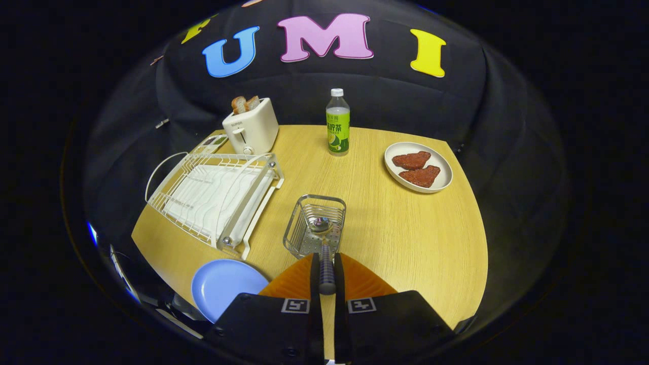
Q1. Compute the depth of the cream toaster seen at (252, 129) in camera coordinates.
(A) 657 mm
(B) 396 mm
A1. B

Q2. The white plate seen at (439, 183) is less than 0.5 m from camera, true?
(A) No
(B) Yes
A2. B

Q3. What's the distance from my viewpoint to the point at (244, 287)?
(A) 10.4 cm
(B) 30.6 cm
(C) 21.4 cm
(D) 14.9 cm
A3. C

